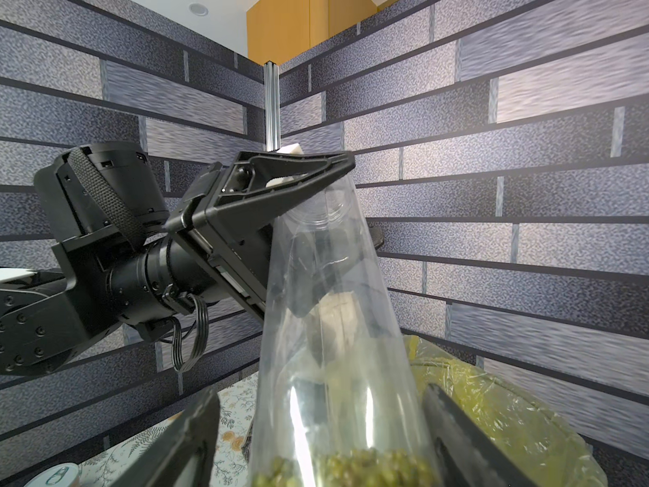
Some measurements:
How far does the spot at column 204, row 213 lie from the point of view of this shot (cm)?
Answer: 14.2 cm
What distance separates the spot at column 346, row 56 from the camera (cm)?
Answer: 75.2 cm
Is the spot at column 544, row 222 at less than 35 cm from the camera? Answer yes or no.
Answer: no
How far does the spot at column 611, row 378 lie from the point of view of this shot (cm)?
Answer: 46.6 cm
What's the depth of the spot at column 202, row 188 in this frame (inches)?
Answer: 6.4 in
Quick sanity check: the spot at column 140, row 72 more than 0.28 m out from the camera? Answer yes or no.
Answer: yes
